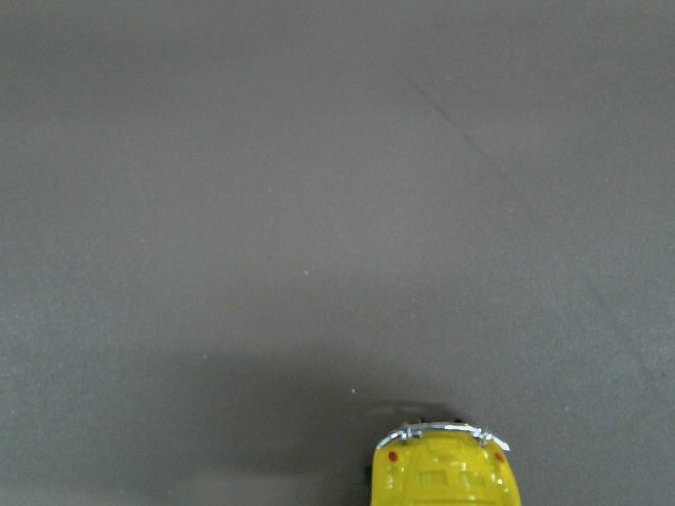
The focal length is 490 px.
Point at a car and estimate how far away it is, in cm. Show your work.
Position in the image: (435, 463)
Endpoints: (372, 463), (508, 463)
Apparent size = 508 - 372 = 136 px
Physical size: about 4.5 cm
Distance from the camera = focal length * physical size / apparent size = 490 * 4.5 / 136 = 16.2 cm
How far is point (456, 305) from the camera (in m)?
0.17
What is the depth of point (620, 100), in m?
0.17
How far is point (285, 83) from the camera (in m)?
0.17
